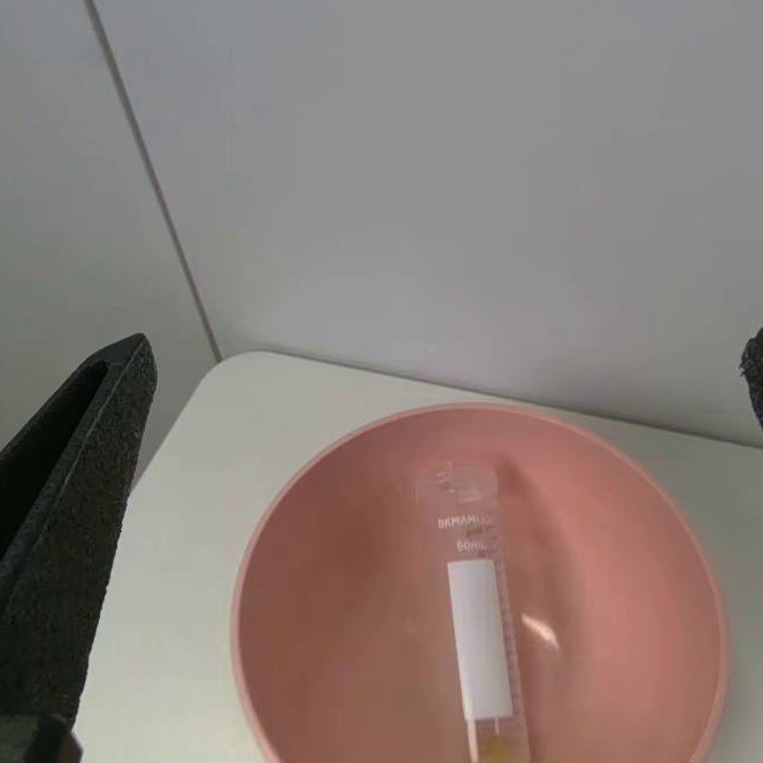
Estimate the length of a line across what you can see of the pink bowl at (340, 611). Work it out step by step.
True size: about 14.8 cm
Opposite edges: (235, 591), (717, 589)
Size in the image = sqrt((717 - 235)^2 + (591 - 589)^2) = 482 px
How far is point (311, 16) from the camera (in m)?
0.25
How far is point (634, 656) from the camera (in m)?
0.25
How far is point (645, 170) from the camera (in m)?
0.26
